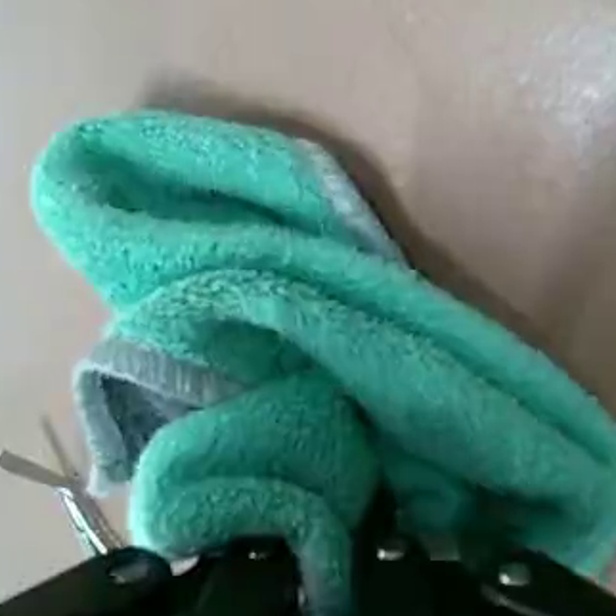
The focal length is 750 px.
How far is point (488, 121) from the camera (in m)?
0.120
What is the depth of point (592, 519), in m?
0.126
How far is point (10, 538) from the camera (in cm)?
32.4
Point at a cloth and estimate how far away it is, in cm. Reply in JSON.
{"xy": [280, 372], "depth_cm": 13.1}
